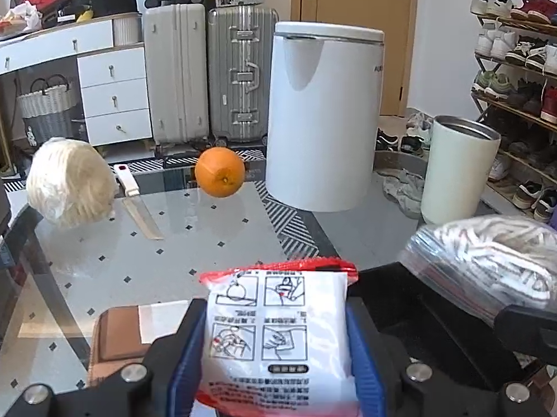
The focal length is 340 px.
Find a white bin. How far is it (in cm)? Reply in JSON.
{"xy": [324, 67], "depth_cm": 33.4}
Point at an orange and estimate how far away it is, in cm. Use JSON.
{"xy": [219, 171], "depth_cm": 40.4}
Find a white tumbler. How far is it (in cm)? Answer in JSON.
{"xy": [464, 148], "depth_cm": 31.9}
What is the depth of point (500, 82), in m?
1.320
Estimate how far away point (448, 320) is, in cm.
21.9
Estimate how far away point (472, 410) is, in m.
0.064
